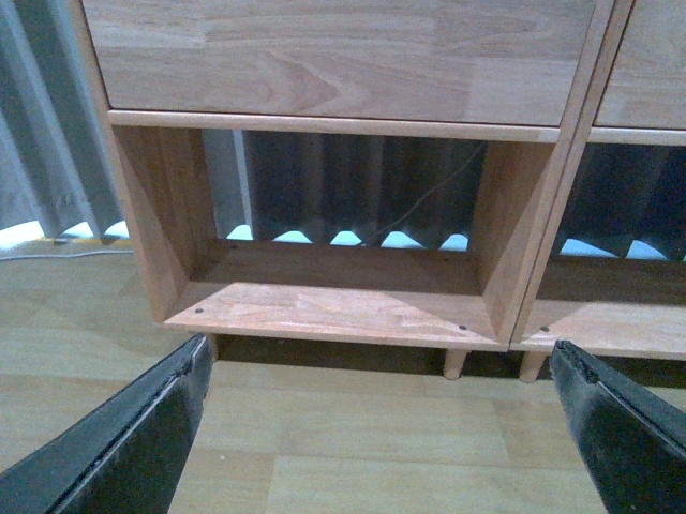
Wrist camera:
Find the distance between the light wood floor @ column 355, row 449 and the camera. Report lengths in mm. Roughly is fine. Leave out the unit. 681
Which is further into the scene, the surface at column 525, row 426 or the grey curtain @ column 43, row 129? grey curtain @ column 43, row 129
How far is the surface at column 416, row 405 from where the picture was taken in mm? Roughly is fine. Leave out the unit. 751
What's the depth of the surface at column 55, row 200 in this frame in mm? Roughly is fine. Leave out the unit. 1076
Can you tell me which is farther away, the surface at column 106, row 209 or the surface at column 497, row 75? surface at column 106, row 209
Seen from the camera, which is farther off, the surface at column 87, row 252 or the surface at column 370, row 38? surface at column 87, row 252
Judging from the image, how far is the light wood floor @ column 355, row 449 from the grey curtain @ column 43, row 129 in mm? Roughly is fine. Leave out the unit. 990
